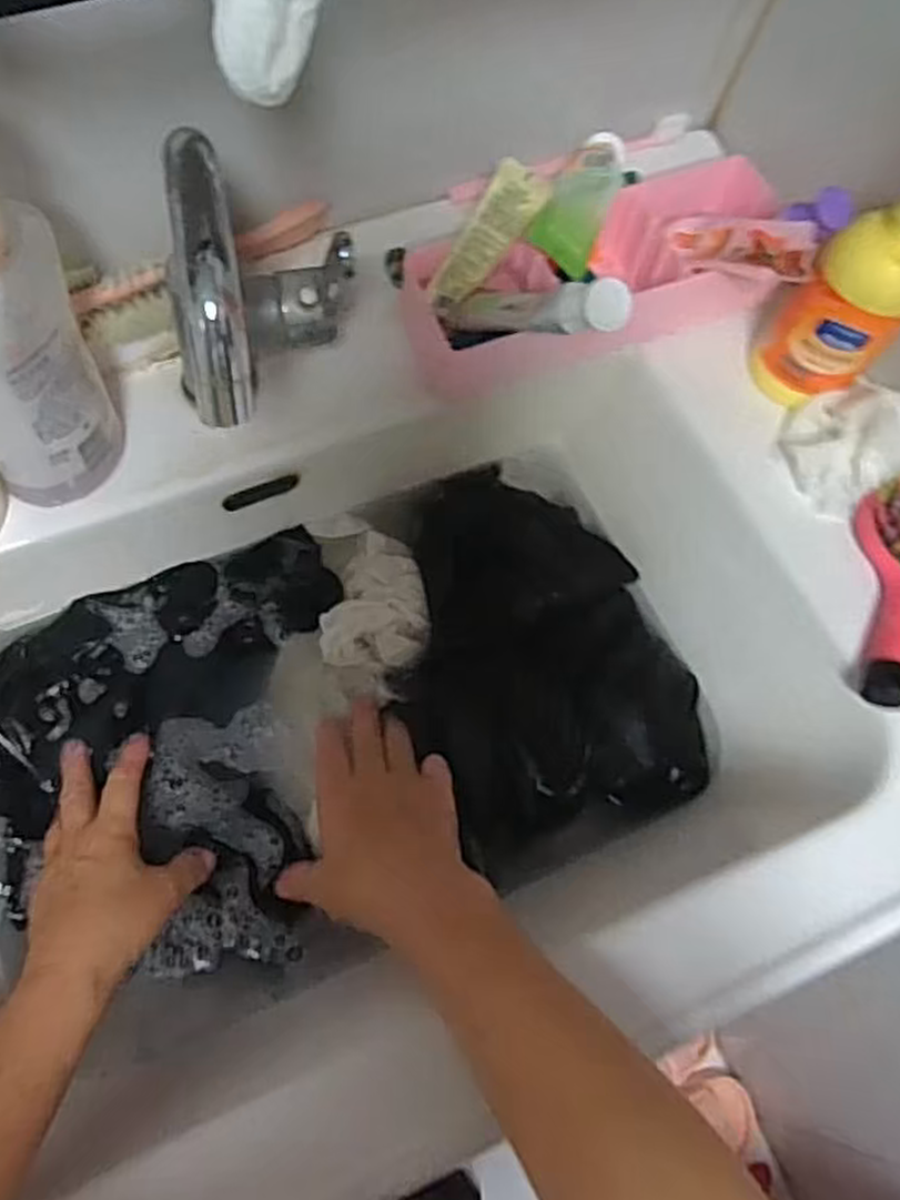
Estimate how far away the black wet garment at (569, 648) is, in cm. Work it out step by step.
Endpoints: (457, 472), (627, 821)
Real size ≈ 25.5 cm
Size in pixels = √((627 - 457)² + (821 - 472)²) = 388 px
Focal length ≈ 860 px
Distance from the camera = focal length · real size / size in pixels = 860 · 25.5 / 388 = 56.5 cm
